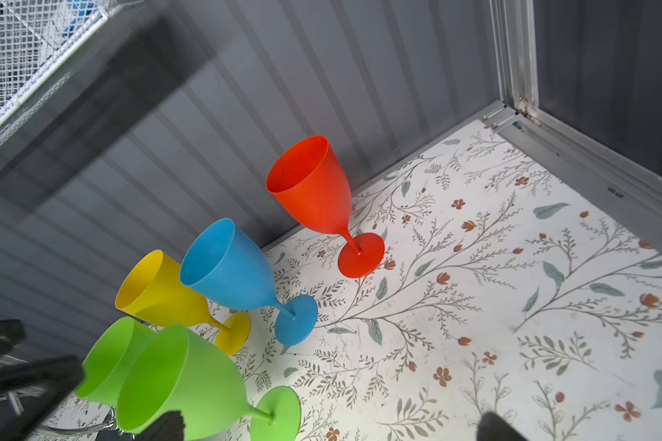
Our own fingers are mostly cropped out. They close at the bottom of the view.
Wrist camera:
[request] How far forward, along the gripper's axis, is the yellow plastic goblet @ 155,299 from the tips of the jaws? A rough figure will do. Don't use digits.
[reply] Twenty-four centimetres.
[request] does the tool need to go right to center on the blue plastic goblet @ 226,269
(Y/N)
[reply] N.
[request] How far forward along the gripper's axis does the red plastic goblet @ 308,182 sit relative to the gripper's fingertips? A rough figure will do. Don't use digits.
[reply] Twenty-four centimetres.
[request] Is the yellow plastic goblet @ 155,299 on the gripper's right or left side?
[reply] Left.
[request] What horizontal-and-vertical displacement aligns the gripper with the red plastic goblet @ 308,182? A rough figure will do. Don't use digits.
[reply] Left: two centimetres and up: two centimetres.
